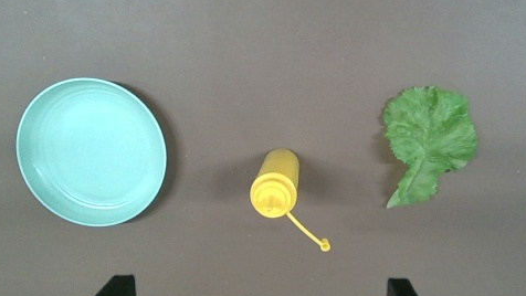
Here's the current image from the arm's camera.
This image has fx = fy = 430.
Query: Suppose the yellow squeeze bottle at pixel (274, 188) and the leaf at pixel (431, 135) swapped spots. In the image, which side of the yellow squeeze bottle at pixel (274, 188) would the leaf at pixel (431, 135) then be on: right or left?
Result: Left.
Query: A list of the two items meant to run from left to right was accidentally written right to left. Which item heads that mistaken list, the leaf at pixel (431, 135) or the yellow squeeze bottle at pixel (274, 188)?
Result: The leaf.
